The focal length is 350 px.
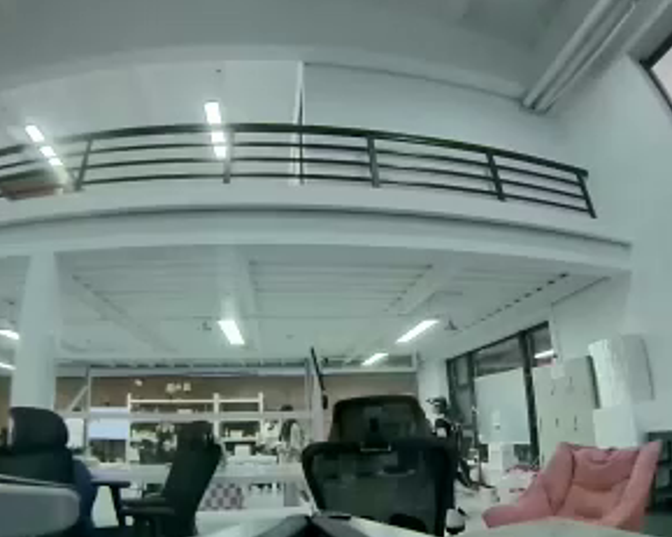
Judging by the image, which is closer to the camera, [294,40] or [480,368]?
[294,40]

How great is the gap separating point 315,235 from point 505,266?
1772 millimetres

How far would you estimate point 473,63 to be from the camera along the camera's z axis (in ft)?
13.458

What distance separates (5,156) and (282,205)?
130.73 inches

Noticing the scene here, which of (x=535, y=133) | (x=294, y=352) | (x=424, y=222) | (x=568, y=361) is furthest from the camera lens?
(x=294, y=352)

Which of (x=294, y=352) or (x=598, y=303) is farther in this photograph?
(x=294, y=352)

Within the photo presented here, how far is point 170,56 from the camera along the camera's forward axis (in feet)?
11.571

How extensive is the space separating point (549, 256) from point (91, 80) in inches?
211.20

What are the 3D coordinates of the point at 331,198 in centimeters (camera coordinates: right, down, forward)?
(-3.4, -53.8, 272.8)

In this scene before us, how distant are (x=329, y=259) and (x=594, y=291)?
312.6 centimetres

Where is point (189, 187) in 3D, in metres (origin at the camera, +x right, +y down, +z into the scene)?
(-1.114, -0.655, 2.606)

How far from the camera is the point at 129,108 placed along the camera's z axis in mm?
3772

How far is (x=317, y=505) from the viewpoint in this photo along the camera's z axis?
1023mm

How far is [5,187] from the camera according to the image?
277.3 cm

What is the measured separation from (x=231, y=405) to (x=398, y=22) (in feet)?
18.192

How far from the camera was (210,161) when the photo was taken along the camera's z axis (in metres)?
2.993

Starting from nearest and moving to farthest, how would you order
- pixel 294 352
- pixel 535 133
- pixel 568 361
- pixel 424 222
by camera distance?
pixel 424 222 → pixel 568 361 → pixel 535 133 → pixel 294 352

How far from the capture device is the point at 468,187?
336.4 centimetres

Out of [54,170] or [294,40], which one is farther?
[294,40]

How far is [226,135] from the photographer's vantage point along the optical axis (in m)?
3.178

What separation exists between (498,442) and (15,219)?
6680 millimetres

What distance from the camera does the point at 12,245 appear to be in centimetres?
229.2

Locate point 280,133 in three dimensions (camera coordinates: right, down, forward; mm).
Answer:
(-507, -1275, 3259)
